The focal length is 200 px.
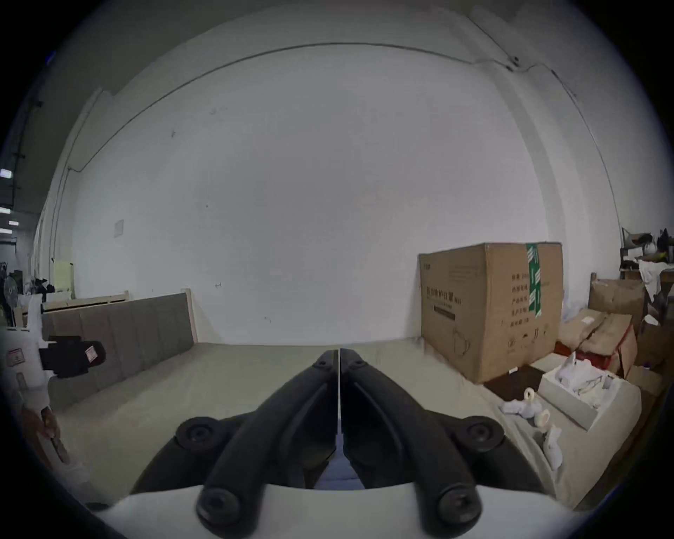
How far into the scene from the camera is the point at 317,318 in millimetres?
1140

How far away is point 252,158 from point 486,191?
5.425ft

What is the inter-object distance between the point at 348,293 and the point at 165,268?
139.2cm

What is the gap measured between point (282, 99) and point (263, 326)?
167.3 centimetres

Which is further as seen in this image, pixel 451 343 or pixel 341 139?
pixel 341 139

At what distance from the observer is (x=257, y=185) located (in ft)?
3.770

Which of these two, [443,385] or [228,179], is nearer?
[443,385]

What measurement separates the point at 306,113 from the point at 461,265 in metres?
1.383

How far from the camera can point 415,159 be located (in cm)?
111.4

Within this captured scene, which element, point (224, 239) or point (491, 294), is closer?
point (491, 294)

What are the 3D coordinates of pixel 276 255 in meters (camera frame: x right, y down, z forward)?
(-0.359, -0.086, 1.147)

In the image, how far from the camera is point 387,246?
113.3cm

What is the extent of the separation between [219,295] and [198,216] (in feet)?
1.923

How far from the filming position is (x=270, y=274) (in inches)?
45.17

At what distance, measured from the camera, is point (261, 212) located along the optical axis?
1.149m

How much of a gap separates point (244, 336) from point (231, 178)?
3.474 feet

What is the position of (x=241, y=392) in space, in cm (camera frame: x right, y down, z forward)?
(-35.7, 45.9, 60.2)

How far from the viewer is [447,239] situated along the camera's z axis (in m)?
1.114

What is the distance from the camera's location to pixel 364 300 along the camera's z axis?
113.6 cm

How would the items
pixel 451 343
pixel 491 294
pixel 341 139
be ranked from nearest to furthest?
pixel 491 294, pixel 451 343, pixel 341 139

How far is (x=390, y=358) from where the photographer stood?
871mm

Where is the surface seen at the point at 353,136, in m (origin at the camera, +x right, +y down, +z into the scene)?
(0.111, -0.881, 1.128)

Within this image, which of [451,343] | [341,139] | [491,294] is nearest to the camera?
[491,294]
